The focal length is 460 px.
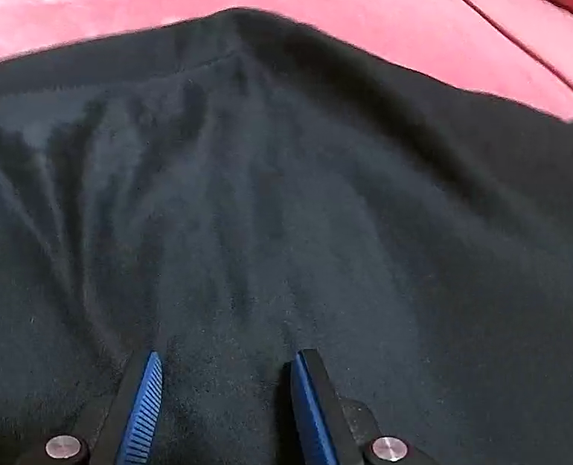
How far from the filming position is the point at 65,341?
0.110m

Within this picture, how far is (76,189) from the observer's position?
0.137 m

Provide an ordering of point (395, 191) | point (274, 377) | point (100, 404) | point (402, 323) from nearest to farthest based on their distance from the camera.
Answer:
point (100, 404)
point (274, 377)
point (402, 323)
point (395, 191)

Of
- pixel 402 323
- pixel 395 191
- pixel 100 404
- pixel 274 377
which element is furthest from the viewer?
pixel 395 191

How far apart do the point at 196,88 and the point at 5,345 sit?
0.410ft

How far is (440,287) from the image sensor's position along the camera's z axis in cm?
15.5

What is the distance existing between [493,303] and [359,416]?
0.297 ft

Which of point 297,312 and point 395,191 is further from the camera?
point 395,191

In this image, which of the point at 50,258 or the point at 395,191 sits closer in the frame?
the point at 50,258

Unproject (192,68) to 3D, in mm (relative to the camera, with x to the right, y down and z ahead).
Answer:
(-40, -72, 187)

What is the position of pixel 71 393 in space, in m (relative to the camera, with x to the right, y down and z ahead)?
(-0.055, 0.042, 0.103)

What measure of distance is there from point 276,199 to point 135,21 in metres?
0.165

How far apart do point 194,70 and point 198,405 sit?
139 mm

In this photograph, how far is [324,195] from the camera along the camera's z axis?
0.165 meters

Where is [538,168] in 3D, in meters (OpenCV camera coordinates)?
(0.131, -0.033, 0.209)

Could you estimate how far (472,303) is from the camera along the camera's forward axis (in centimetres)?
15.4

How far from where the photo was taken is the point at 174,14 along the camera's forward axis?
0.828ft

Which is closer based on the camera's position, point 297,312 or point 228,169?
point 297,312

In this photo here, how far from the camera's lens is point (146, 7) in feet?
0.830

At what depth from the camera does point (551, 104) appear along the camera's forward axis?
330 millimetres

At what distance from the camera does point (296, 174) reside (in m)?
0.167

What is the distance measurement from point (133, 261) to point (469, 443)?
12.0cm

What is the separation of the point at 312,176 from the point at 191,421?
98mm
